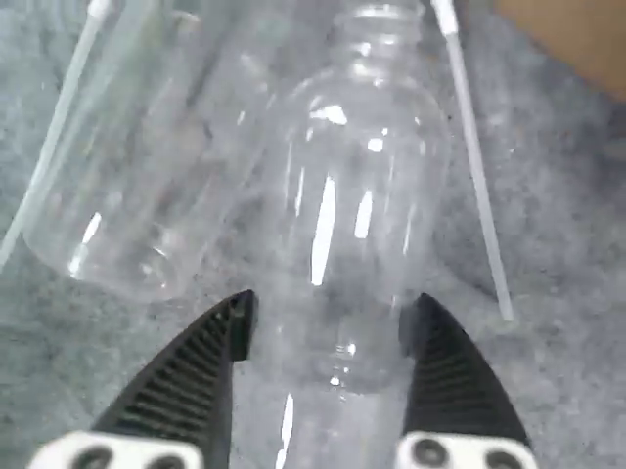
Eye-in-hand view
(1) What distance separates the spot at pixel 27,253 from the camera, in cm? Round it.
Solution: It's roughly 14 cm from the lens.
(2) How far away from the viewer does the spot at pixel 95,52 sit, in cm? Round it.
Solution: 13 cm or so.
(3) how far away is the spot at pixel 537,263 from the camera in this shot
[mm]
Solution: Approximately 130 mm.
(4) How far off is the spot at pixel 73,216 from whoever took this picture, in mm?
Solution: I'd say 136 mm.
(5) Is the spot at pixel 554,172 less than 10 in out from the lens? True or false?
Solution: True.
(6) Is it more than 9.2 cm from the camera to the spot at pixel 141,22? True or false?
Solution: True.
